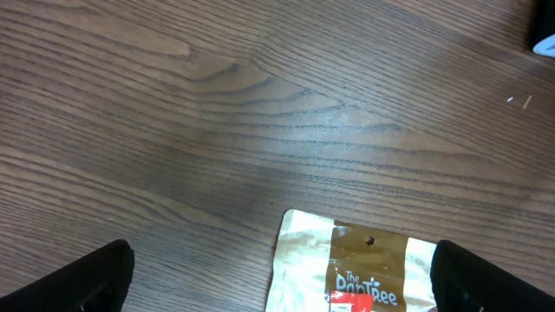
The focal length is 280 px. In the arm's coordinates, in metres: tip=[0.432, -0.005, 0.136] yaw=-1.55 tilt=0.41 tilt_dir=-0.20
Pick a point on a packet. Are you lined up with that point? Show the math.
Packet: at (336, 256)
Where the gripper would land: (261, 186)
Error right in the image ~ 0.065 m
Error up in the image ~ -0.061 m
Image right, in the arm's axes = (cos(yaw), sin(yaw)) = (cos(-1.55), sin(-1.55)) = (0.021, -1.000)
Image up, in the arm's axes = (-sin(yaw), cos(yaw)) = (1.000, 0.021)
Move = error right * image right + error up * image up = 0.065 * (0.021, -1.000) + (-0.061) * (1.000, 0.021) = (-0.060, -0.066) m
Target = tip + move = (0.432, -0.005) + (-0.060, -0.066) = (0.372, -0.071) m
Distance to move = sqrt((-0.060)**2 + (-0.066)**2) = 0.089 m
Lined up (within 0.02 m)? 0.089 >= 0.02, so no
